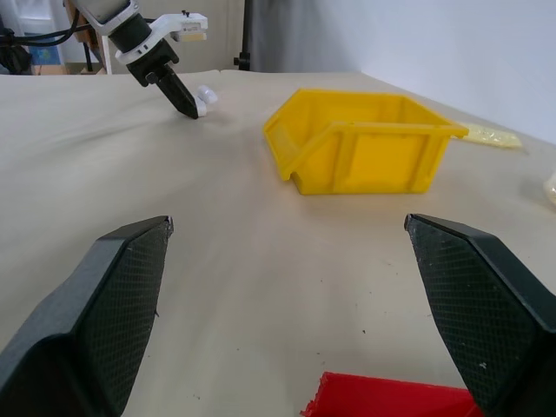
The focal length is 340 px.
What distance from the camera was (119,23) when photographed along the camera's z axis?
1.267 feet

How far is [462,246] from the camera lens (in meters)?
0.075

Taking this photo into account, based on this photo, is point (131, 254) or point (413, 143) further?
point (413, 143)

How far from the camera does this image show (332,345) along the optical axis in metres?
0.200

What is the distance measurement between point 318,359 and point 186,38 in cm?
42.6

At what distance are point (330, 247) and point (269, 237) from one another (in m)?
0.051

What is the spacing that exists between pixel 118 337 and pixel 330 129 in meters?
0.273

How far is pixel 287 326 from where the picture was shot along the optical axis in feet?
0.688

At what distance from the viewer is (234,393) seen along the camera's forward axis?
170 millimetres

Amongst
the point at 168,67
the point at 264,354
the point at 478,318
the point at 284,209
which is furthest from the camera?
the point at 168,67

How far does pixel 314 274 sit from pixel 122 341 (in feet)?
0.644

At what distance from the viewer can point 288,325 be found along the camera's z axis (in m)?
0.210

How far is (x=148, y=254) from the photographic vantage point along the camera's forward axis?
84 millimetres

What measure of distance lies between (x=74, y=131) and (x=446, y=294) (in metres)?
0.478

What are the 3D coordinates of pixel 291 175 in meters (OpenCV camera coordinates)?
(0.021, -0.035, 0.377)

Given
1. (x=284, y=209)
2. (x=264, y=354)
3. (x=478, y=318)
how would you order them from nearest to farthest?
(x=478, y=318) < (x=264, y=354) < (x=284, y=209)

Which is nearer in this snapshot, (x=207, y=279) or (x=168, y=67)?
(x=207, y=279)

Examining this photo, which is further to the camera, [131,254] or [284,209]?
[284,209]

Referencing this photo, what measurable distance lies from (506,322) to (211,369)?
0.510ft

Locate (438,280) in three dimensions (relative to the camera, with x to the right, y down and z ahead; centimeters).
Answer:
(4.1, 1.8, 8.5)

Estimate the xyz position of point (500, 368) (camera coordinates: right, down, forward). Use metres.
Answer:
(0.043, 0.030, 0.063)

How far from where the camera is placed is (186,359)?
0.185 metres

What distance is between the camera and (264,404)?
0.548 ft
